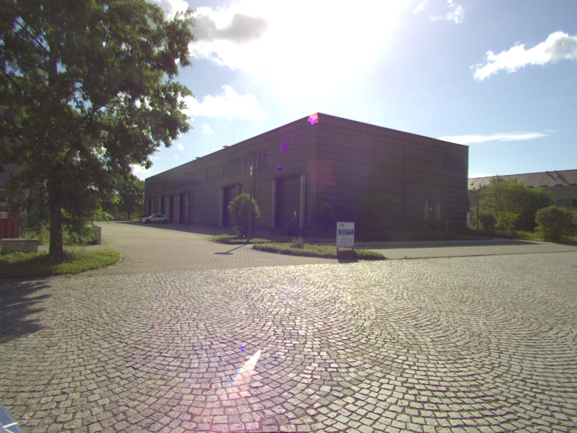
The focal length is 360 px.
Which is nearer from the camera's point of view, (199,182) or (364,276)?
(364,276)

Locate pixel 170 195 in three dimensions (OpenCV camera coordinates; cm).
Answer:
(-2269, -396, 6774)

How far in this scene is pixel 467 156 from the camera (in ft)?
144

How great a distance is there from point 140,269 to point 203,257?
3.28 meters

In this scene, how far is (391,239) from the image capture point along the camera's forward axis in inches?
1024

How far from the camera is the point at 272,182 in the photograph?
36209mm

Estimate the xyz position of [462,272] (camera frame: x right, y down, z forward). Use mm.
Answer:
(5427, 1712, 11613)

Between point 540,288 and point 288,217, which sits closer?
point 540,288

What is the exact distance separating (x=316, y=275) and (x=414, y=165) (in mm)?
32011

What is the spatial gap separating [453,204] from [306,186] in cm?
2004

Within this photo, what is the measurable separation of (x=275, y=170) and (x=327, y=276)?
2776 cm

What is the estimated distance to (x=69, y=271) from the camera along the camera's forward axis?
850 centimetres

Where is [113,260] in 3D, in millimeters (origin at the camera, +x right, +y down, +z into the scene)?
(-5145, 1262, 10246)

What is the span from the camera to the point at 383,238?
25338 mm

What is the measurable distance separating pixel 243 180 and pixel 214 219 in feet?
32.1

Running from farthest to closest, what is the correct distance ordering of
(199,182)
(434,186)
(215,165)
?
(199,182), (215,165), (434,186)

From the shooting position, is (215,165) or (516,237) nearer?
(516,237)

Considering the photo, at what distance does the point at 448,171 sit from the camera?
41.7 metres

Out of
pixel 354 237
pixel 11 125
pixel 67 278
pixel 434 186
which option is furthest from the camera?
pixel 434 186

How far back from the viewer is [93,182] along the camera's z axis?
10.5 m

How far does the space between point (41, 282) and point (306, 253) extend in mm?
9131

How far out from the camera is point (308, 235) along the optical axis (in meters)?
24.5

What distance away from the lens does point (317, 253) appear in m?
14.3
